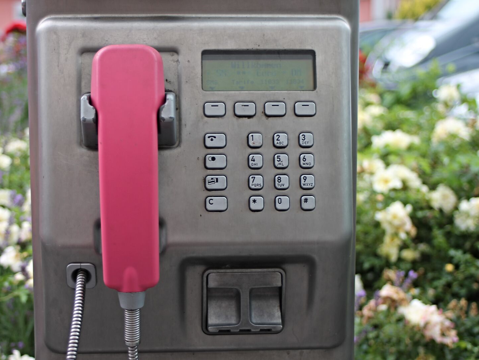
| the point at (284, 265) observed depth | 69.1cm |
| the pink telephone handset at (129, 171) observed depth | 63.3cm |
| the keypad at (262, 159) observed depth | 67.0cm |
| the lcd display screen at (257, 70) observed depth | 68.1cm |
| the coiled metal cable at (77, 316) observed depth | 64.9cm |
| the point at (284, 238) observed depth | 67.1cm |
